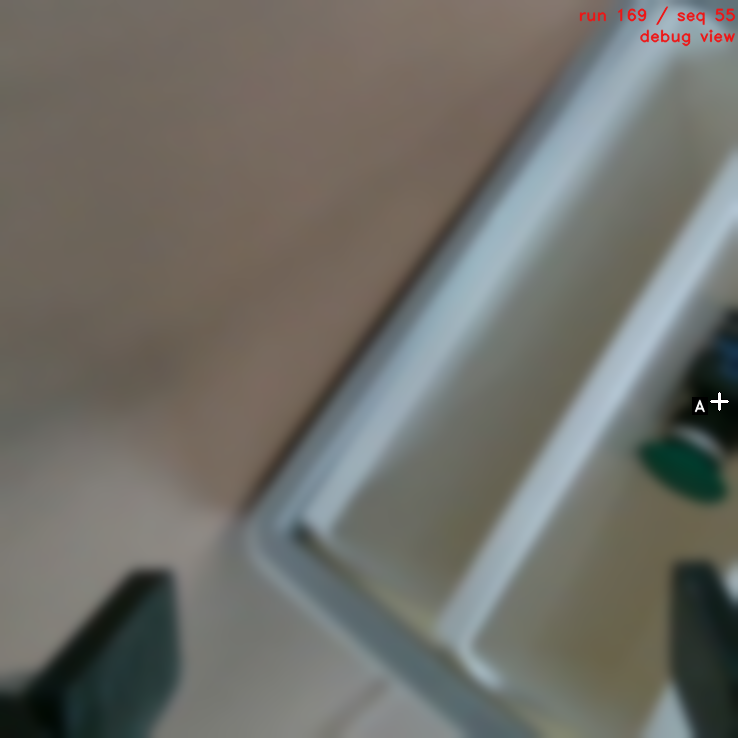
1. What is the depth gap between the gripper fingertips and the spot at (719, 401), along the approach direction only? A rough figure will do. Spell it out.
Eight inches
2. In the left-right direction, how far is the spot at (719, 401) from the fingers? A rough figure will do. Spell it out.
Right: four inches
